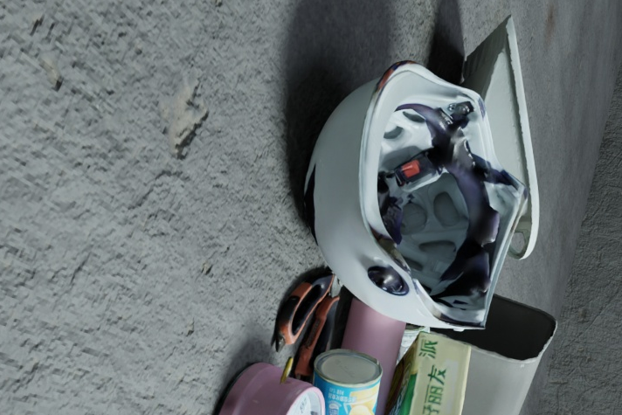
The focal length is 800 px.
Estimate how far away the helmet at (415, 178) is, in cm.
76.7
